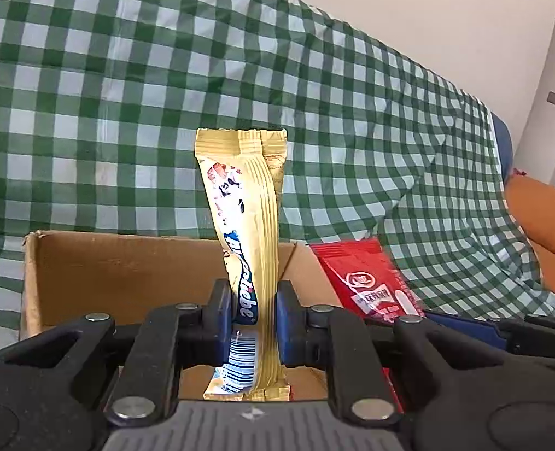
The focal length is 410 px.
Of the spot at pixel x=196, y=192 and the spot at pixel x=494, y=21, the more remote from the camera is the spot at pixel x=494, y=21.
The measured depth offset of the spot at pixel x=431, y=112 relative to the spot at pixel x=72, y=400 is 35.6 in.
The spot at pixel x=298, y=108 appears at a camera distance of 27.5 in.
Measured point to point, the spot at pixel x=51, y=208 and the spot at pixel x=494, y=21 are 61.2 in apart.
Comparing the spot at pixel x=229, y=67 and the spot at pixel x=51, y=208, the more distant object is the spot at pixel x=229, y=67.
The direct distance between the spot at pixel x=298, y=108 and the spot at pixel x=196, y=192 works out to 9.6 in.
